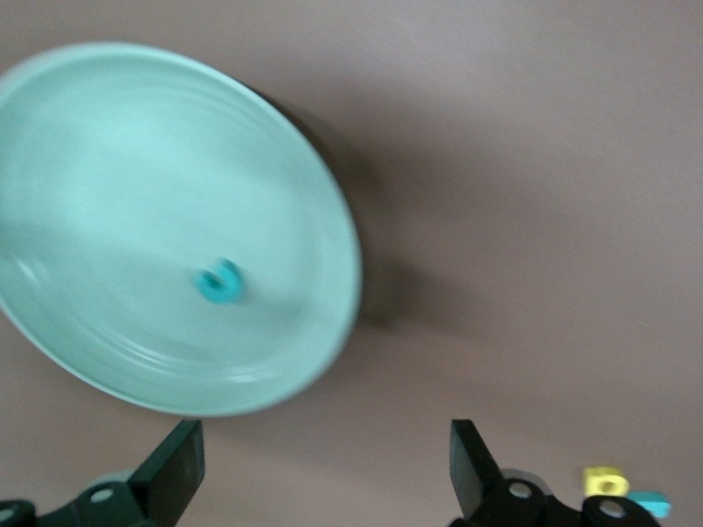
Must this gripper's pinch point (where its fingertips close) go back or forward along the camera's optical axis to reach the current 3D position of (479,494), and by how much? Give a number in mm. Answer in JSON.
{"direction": "back", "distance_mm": 50}

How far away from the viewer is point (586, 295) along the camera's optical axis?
0.236 metres

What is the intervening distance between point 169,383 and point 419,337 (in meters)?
0.156

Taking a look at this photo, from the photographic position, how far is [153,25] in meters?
0.191

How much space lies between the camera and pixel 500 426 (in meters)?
0.281

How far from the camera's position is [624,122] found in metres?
0.196

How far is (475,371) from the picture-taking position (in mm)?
263

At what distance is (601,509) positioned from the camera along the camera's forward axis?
9.5 centimetres

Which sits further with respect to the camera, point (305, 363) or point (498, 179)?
point (305, 363)

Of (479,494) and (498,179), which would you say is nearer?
(479,494)

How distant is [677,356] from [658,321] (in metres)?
0.030

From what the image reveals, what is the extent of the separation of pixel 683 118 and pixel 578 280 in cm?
8.9

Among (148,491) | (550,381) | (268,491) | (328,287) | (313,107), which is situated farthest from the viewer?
(268,491)

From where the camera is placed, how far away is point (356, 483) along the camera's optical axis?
1.028 feet

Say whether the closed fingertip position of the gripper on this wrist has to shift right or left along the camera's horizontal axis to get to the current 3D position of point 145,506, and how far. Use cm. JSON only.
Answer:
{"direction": "left", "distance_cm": 4.4}

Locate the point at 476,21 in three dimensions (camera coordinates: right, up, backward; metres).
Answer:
(0.052, 0.107, -0.182)

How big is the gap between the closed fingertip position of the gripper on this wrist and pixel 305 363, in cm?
8.0

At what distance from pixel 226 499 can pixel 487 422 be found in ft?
0.689

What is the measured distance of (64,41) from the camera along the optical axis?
0.644ft

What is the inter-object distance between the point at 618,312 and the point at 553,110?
0.399 ft

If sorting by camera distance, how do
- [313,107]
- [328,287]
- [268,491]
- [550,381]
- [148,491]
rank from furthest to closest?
1. [268,491]
2. [550,381]
3. [328,287]
4. [313,107]
5. [148,491]

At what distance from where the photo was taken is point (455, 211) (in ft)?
0.720

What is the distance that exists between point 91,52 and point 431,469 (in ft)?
1.019

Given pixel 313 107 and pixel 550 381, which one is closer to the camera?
pixel 313 107

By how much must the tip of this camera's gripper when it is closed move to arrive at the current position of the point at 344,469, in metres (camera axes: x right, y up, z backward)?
(0.003, -0.084, -0.144)

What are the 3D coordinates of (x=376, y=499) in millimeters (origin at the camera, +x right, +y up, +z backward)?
(16, -174, -319)

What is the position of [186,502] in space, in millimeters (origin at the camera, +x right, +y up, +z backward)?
(-54, -75, -135)
